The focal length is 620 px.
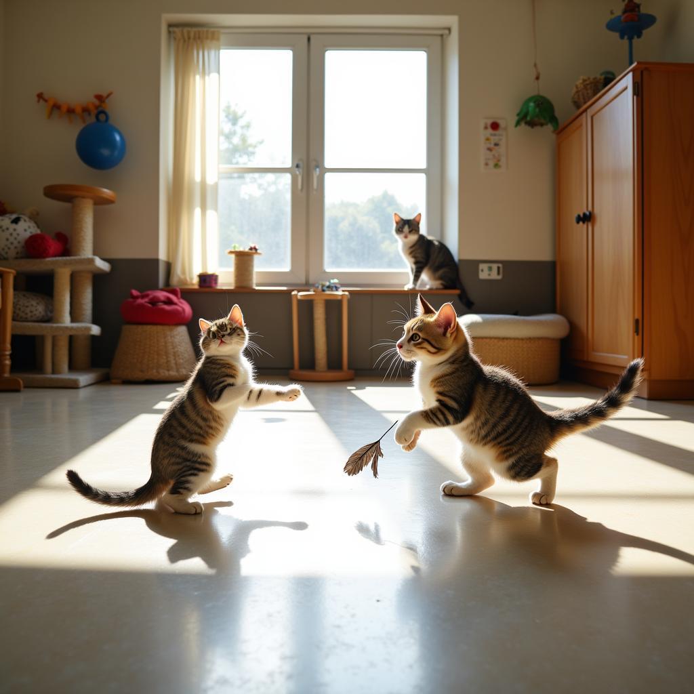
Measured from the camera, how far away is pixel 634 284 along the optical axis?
3379 millimetres

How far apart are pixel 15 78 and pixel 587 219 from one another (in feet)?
14.0

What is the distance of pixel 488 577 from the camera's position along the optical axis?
1.03 meters

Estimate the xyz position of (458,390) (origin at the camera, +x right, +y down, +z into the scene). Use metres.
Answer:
(0.25, 0.10, 1.42)

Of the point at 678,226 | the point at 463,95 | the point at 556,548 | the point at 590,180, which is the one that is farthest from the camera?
the point at 463,95

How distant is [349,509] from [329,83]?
175 inches

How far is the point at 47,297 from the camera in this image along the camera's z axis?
4301mm

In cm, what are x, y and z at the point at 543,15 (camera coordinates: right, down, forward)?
(149, -251, 472)

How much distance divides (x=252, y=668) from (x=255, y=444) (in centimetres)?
143

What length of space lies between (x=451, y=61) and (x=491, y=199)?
116 centimetres

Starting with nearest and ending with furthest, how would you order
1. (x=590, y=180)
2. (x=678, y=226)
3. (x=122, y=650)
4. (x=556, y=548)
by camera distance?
(x=122, y=650)
(x=556, y=548)
(x=678, y=226)
(x=590, y=180)

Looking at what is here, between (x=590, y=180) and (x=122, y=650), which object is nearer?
(x=122, y=650)

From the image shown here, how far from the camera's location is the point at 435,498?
1.50m

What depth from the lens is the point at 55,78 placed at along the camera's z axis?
185 inches

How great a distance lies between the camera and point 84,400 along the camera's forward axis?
3279mm

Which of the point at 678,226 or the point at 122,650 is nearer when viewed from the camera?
the point at 122,650

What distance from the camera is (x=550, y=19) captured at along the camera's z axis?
4.72 meters

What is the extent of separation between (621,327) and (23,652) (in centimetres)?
343

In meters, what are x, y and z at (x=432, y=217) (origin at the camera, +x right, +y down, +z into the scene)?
(0.70, -1.07, 5.12)

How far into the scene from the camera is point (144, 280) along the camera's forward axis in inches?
185

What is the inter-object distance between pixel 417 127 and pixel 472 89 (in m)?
0.58

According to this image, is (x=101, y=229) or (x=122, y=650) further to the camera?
(x=101, y=229)

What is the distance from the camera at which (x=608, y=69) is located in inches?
186
